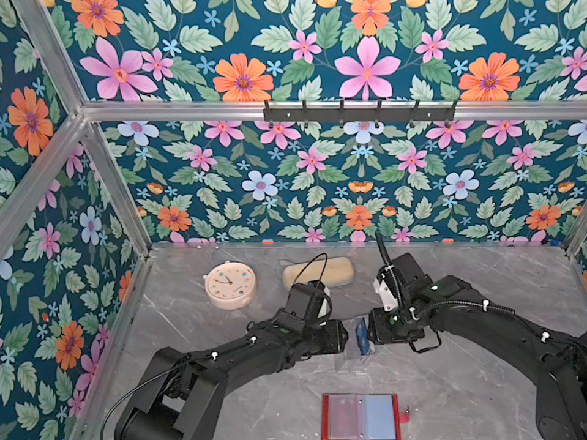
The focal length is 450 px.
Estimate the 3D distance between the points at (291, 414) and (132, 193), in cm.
69.1
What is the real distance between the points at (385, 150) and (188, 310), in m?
0.613
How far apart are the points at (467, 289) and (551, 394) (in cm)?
20.9
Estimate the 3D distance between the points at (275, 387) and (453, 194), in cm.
65.2
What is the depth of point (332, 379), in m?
0.982
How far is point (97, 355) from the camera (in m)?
1.078
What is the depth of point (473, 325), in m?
0.627
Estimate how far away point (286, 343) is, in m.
0.694
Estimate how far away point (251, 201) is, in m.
1.166
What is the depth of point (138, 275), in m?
1.239
